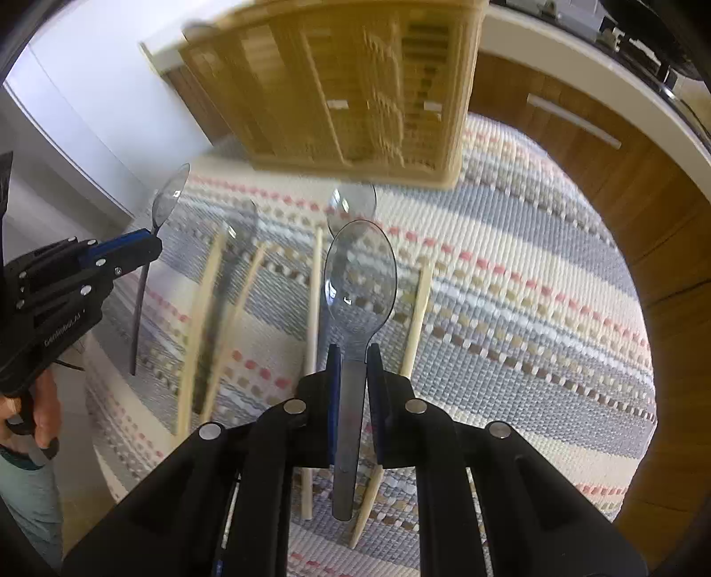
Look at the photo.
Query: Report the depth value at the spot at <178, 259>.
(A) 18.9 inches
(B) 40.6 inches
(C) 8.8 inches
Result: C
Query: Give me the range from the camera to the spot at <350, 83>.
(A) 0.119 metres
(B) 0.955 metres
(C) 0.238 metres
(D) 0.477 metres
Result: A
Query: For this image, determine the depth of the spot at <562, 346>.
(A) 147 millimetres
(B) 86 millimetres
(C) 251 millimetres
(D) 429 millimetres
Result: A
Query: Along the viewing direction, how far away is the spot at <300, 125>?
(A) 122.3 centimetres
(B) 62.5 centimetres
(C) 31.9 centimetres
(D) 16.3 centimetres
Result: D
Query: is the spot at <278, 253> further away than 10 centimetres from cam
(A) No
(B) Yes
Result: B
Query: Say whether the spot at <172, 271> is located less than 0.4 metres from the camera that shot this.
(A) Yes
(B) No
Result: A
